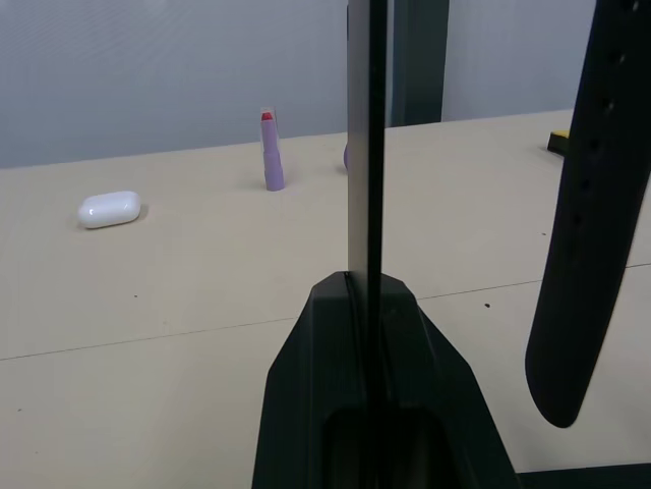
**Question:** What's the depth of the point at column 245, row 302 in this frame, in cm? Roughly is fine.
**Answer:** 25

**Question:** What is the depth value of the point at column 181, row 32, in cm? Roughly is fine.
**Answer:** 65

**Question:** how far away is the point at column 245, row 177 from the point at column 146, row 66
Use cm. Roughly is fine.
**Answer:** 39

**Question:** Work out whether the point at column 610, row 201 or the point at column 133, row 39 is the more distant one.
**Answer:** point at column 133, row 39

